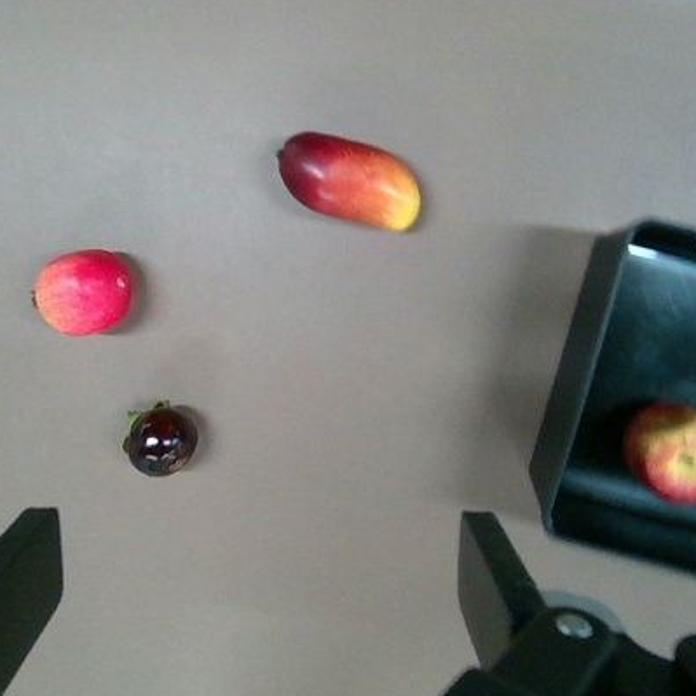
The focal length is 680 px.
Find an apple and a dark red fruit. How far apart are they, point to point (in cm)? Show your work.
Apple: pixel (674, 449), depth ≈ 50.7 cm
Dark red fruit: pixel (163, 438), depth ≈ 57.7 cm
Offset in the image plane ≈ 40.0 cm
Depth offset = 57.7 - 50.7 = 7.0 cm
Total distance = √(offset in the image plane² + depth offset²) = √(40.0² + 7.0²) = 40.6 cm
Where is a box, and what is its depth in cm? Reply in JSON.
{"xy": [689, 316], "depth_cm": 56.1}
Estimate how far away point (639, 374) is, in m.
0.570
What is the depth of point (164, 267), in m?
0.612
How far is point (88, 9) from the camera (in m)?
0.600
